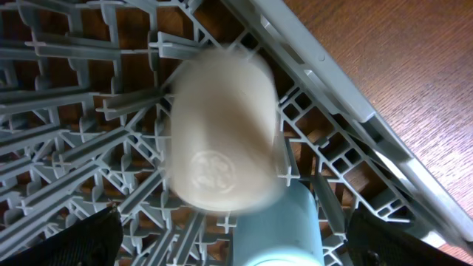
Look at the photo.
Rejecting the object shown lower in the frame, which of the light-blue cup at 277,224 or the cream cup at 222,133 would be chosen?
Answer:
the cream cup
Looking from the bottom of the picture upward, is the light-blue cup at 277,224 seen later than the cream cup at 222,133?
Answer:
no
